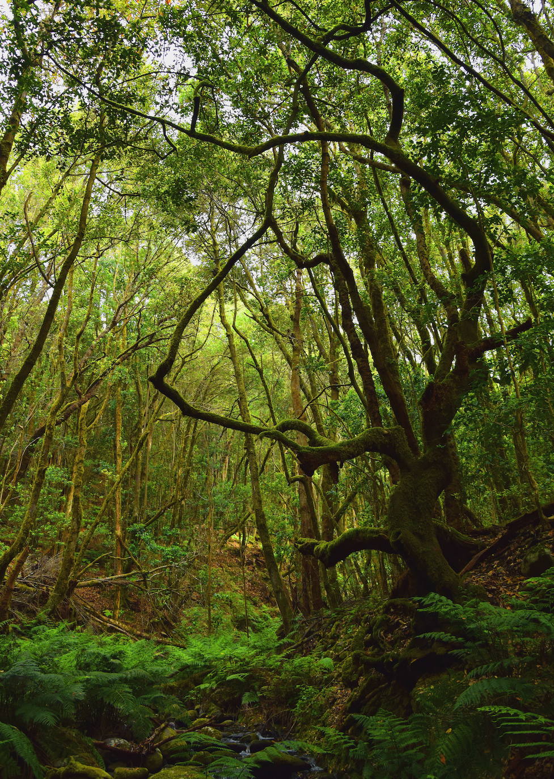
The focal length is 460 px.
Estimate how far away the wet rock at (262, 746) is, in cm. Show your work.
Edges: (249, 749), (273, 740)
Physical size ≈ 36.1 cm
Size in pixels = √((273 - 249)² + (749 - 740)²) = 26 px
Distance from the camera = focal length · physical size / size in pixels = 460 · 36.1 / 26 = 638.7 cm
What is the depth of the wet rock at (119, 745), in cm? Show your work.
Edges: (101, 743), (133, 745)
Physical size ≈ 36.9 cm
Size in pixels = √((133 - 101)² + (745 - 743)²) = 32 px
Distance from the camera = focal length · physical size / size in pixels = 460 · 36.9 / 32 = 530.4 cm
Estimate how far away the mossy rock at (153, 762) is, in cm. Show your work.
Edges: (143, 766), (162, 755)
Physical size ≈ 24.8 cm
Size in pixels = √((162 - 143)² + (766 - 755)²) = 22 px
Distance from the camera = focal length · physical size / size in pixels = 460 · 24.8 / 22 = 518.5 cm
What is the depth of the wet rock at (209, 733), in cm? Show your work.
Edges: (198, 730), (222, 738)
Physical size ≈ 35.7 cm
Size in pixels = √((222 - 198)² + (738 - 730)²) = 25 px
Distance from the camera = focal length · physical size / size in pixels = 460 · 35.7 / 25 = 656.9 cm
